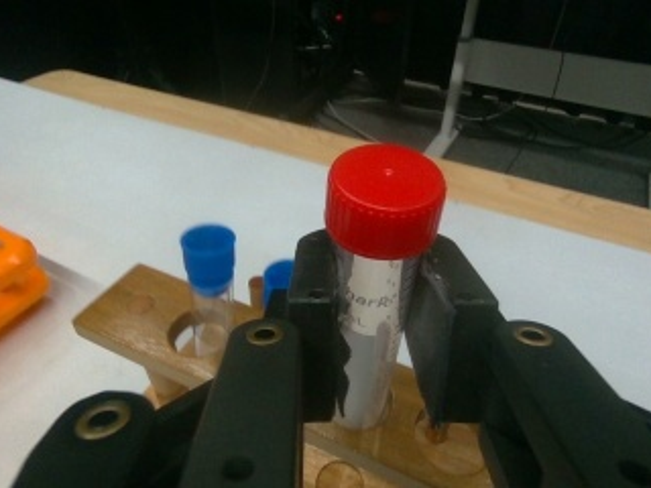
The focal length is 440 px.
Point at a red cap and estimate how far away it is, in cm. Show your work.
Location: (385, 186)
Edges: (328, 197), (442, 206)
Size in the image = √((442 - 328)² + (206 - 197)²) = 114 px
Real size ≈ 1.7 cm
Depth = focal length × real size / size in the image = 440 × 1.7 / 114 = 6.6 cm
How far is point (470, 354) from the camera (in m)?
0.07
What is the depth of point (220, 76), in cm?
157.4
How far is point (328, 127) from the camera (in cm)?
185.2
